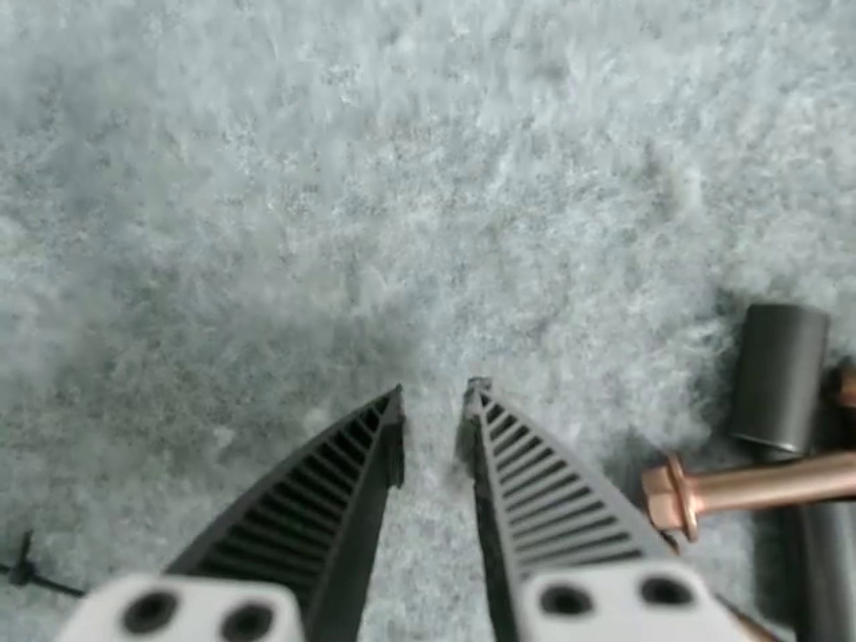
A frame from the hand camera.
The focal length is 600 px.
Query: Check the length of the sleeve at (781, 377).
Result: around 3.4 centimeters
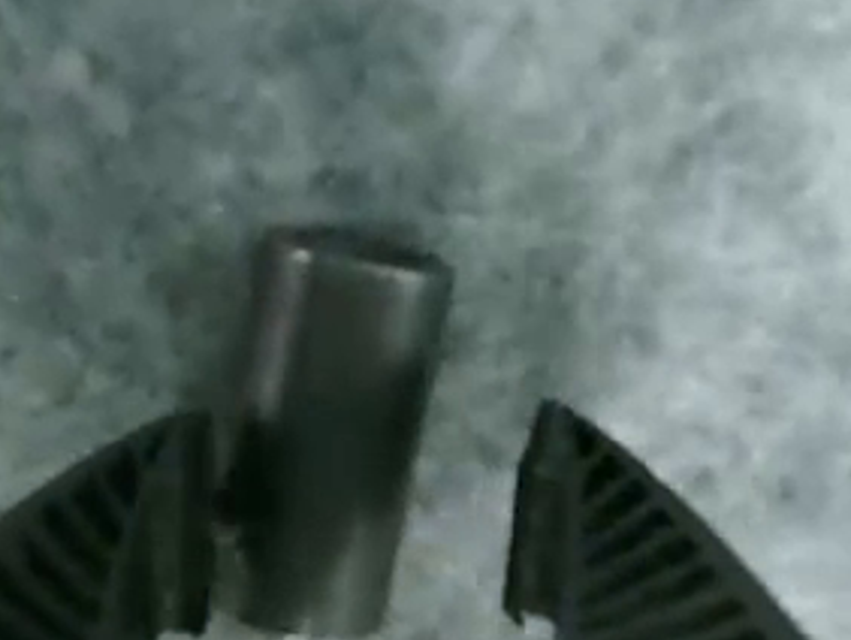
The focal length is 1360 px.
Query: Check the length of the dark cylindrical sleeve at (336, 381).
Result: around 3.6 centimeters
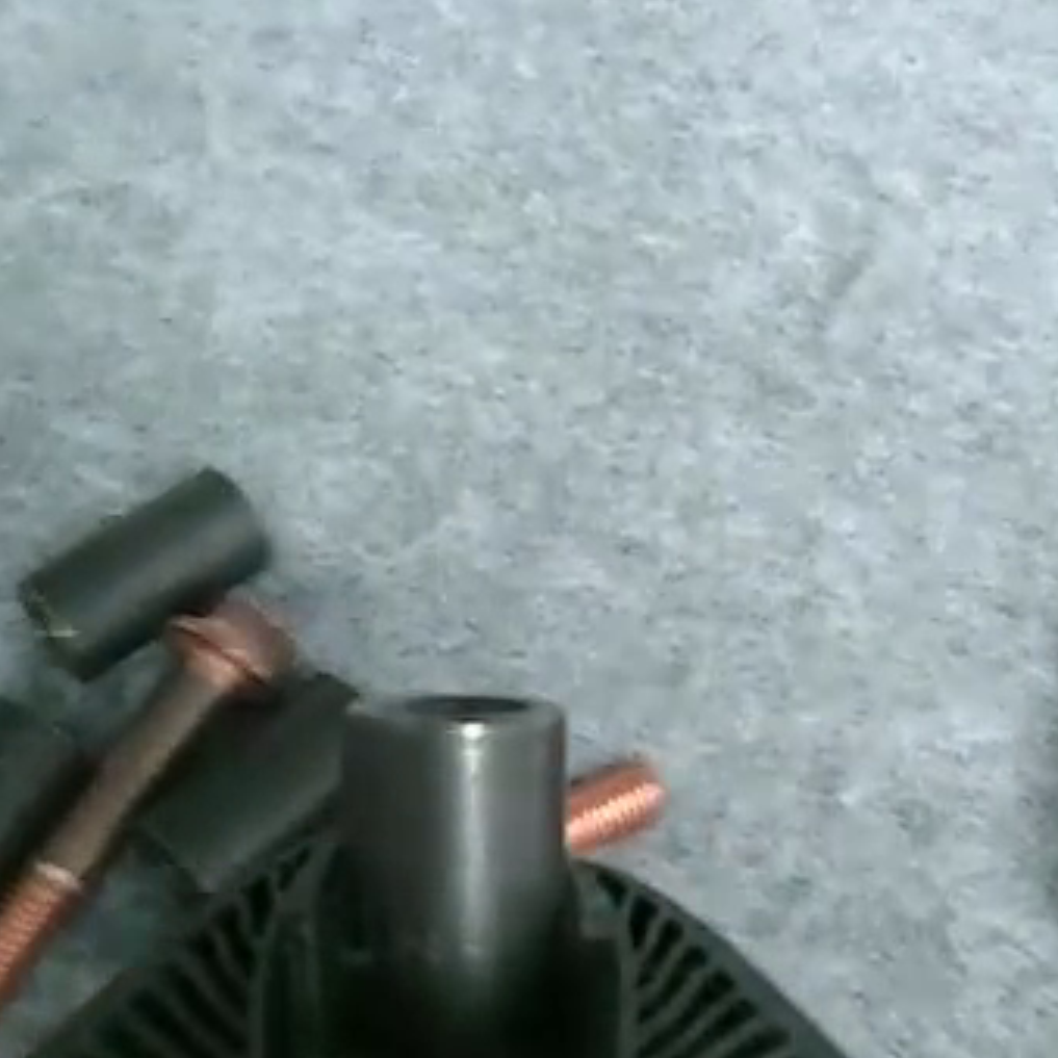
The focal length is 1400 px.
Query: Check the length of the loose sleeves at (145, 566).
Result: around 3.4 centimeters
